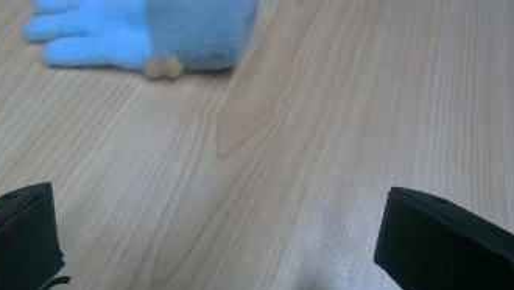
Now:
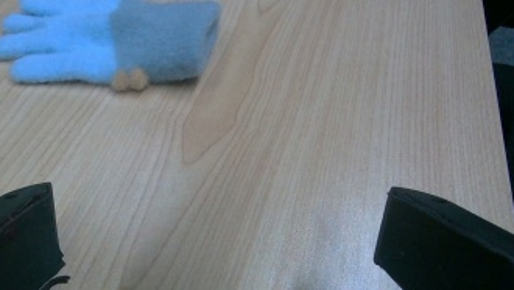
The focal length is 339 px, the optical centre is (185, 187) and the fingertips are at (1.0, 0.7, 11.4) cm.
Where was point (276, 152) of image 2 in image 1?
[314, 149]
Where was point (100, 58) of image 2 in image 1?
[134, 43]
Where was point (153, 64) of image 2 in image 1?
[189, 52]
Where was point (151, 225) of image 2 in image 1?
[184, 218]
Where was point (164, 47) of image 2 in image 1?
[202, 35]
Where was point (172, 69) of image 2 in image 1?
[208, 57]
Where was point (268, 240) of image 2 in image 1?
[304, 240]
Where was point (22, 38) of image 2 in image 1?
[55, 20]
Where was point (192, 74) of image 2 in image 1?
[229, 63]
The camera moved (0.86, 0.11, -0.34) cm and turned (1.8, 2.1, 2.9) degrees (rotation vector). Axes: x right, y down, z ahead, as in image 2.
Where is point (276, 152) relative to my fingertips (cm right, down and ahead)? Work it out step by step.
In image 1: (314, 149)
Lens distortion: small
Corrected for the turn = (314, 149) rotated by (-1.8, -2.1, -2.9) degrees = (298, 154)
Disparity in x = 298 - 276 = 22 px
Pixels from centre = 298 - 185 = 113 px
Depth = (focal length · move right - pixels from centre · move ahead) / disparity = (339 · 0.86 - 113 · (-0.34)) / 22 = (291.54 - (-38.42)) / 22 = 329.96 / 22 = 15.0 cm
Right of the camera = (x - centre x) · depth / focal length = (276 - 185) · 15.0 / 339 = 4.0 cm
Down from the camera = (y - centre y) · depth / focal length = (152 - 187) · 15.0 / 339 = -1.5 cm
Offset = (right, down, depth) - fingertips = (4.0, -1.5, 15.0) - (1.0, 0.7, 11.4) = (3.0, -2.2, 3.6) cm
Between the fingers? no
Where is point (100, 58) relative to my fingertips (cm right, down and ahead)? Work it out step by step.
In image 1: (134, 43)
Lens distortion: small
Corrected for the turn = (134, 43) rotated by (-1.8, -2.1, -2.9) degrees = (115, 58)
Disparity in x = 115 - 100 = 15 px
Pixels from centre = 115 - 185 = -70 px
Depth = (focal length · move right - pixels from centre · move ahead) / disparity = (339 · 0.86 - (-70) · (-0.34)) / 15 = (291.54 - 23.8) / 15 = 267.74 / 15 = 17.8 cm
Right of the camera = (x - centre x) · depth / focal length = (100 - 185) · 17.8 / 339 = -4.5 cm
Down from the camera = (y - centre y) · depth / focal length = (58 - 187) · 17.8 / 339 = -6.8 cm
Offset = (right, down, depth) - fingertips = (-4.5, -6.8, 17.8) - (1.0, 0.7, 11.4) = (-5.5, -7.5, 6.4) cm
Between the fingers? no
